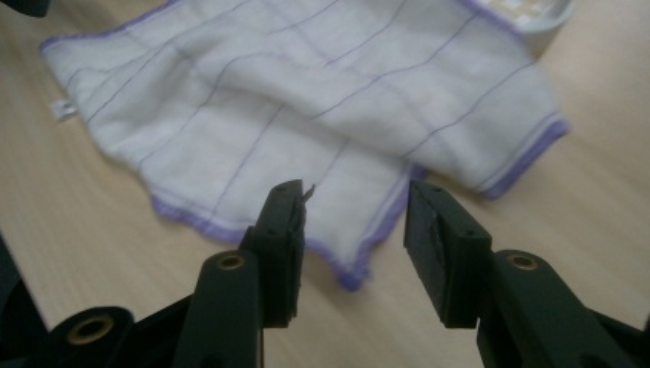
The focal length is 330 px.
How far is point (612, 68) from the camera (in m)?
0.206
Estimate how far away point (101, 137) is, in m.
0.194
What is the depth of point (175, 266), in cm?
16.0
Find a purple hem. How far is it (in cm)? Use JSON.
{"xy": [558, 128], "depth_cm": 18.3}
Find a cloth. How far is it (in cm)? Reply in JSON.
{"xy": [242, 95], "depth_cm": 20.5}
